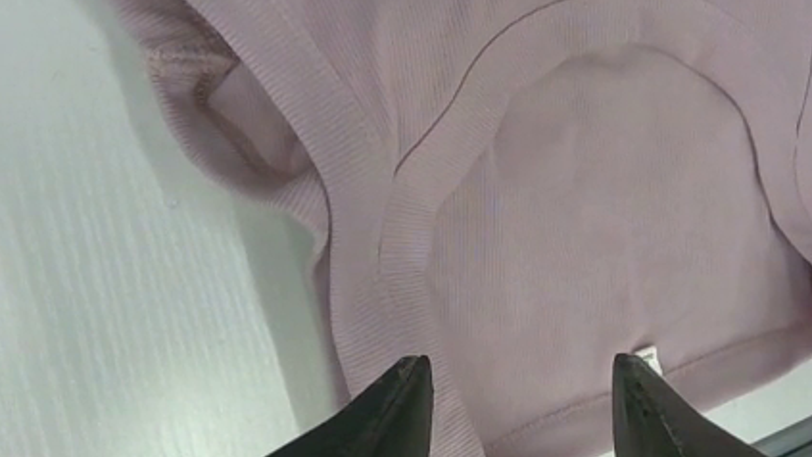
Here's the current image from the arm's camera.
[request] Find: distance between gripper tips and the fabric near (540, 64). Measure in m.
[reply] 0.148
